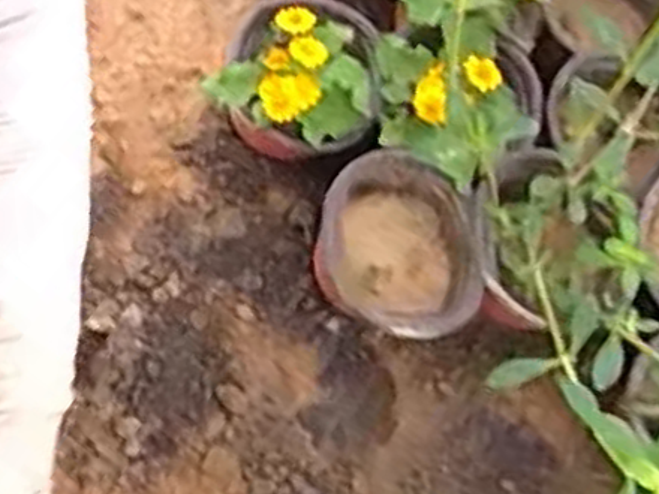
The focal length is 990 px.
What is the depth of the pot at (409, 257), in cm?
57.6
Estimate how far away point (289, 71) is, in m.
0.564
